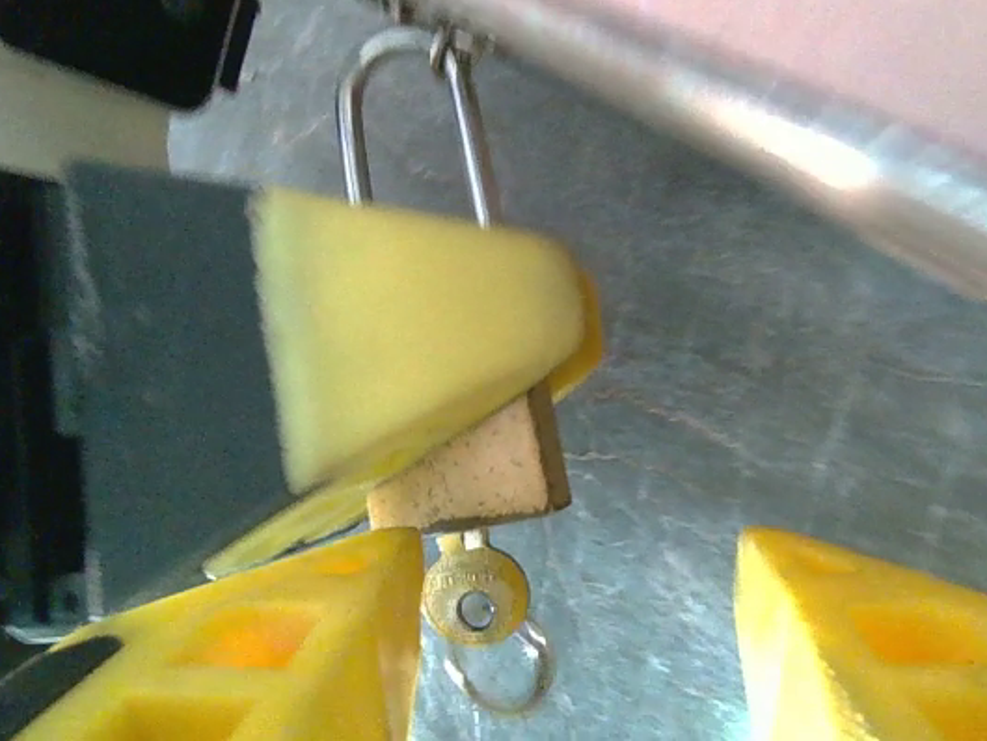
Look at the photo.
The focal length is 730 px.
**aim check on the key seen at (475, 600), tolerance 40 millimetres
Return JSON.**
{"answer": true}

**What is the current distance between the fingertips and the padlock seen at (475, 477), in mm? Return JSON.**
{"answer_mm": 18}

